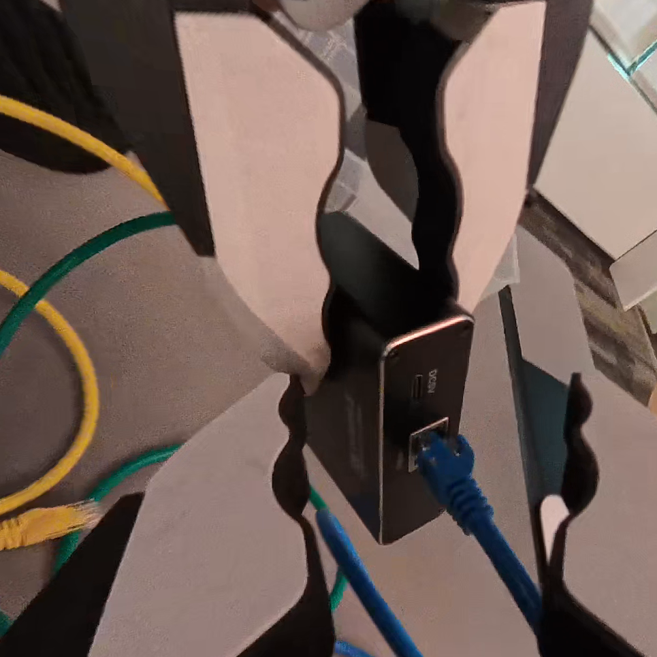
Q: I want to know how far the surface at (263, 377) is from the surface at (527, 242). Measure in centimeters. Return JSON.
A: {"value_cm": 53.0}
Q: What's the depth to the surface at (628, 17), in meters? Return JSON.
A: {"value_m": 2.589}
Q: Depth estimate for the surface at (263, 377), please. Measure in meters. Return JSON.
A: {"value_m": 0.374}
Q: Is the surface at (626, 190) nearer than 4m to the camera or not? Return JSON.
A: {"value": true}
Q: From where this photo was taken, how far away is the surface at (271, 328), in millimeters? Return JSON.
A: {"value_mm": 130}
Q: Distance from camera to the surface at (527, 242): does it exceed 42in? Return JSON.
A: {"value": false}
